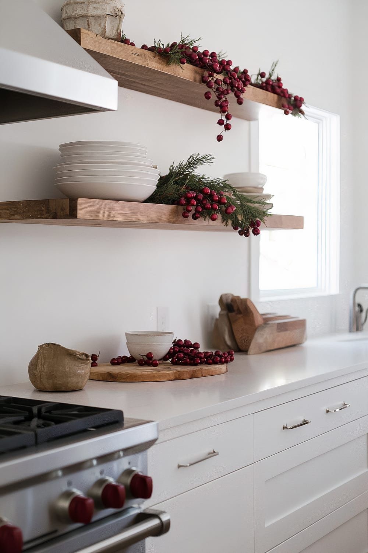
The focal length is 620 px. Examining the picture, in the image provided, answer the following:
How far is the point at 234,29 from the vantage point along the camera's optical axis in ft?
8.74

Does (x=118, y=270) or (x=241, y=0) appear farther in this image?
(x=241, y=0)

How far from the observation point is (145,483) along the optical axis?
1.21 m

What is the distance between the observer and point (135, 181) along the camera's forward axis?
178cm

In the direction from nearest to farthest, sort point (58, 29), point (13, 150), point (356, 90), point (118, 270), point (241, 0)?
point (58, 29), point (13, 150), point (118, 270), point (241, 0), point (356, 90)

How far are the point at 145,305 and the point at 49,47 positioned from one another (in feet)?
3.63

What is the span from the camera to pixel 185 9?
2400mm

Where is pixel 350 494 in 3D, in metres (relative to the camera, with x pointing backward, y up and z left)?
(-2.25, -0.78, -0.60)

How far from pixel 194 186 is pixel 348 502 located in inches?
49.3

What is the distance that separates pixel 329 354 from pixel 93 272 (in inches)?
40.9

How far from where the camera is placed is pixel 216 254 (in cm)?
260

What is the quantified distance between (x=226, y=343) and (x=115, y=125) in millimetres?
957

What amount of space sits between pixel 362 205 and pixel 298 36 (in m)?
1.07

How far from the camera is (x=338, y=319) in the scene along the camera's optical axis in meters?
3.50

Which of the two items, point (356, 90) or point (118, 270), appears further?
point (356, 90)

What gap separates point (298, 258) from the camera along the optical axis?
131 inches

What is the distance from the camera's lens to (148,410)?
1.46m

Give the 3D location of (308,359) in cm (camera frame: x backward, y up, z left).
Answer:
(-235, -31, -47)

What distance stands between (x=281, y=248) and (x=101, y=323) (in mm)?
1397

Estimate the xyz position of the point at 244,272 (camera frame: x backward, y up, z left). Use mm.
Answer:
(-2762, 19, -267)

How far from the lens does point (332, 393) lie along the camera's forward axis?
2.11 m

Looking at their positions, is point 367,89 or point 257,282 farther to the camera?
point 367,89

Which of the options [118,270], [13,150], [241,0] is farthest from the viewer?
[241,0]
